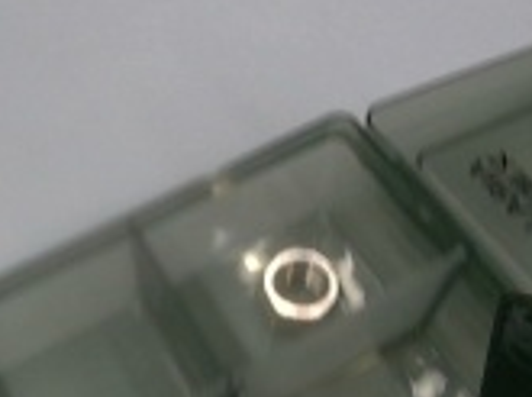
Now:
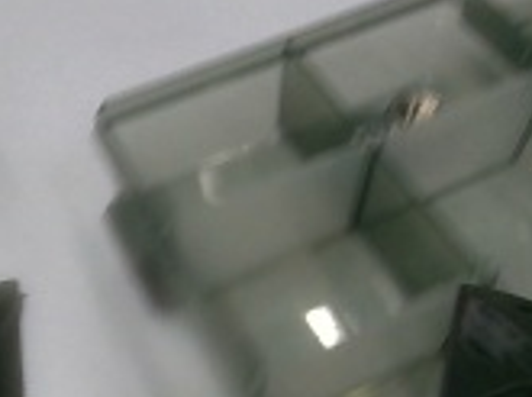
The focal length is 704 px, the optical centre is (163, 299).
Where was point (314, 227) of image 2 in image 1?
out of view
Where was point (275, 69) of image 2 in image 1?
[125, 246]
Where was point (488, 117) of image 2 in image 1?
[382, 316]
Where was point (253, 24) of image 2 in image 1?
[117, 136]
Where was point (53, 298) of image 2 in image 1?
out of view
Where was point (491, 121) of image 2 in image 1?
[387, 316]
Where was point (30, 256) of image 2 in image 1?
out of view
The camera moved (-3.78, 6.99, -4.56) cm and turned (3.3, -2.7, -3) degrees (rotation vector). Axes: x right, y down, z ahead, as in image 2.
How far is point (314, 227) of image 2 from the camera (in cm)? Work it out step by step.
Match in image 1: out of view, so can't triangulate
Depth ≈ 21.4 cm
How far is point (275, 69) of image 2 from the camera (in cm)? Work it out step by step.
Match in image 1: (125, 246)
Lens distortion: small
Without the rotation = (125, 246) rotated by (-3.3, 2.7, 3) degrees = (160, 286)
Shift in y = 286 - 69 = 217 px
Pixels from centre = 286 - 299 = -13 px
Depth = (focal length × move down - pixels from centre × move ahead) / shift = (704 × 6.99 - (-13) × (-4.56)) / 217 = (4920.96 - 59.28) / 217 = 4861.68 / 217 = 22.4 cm
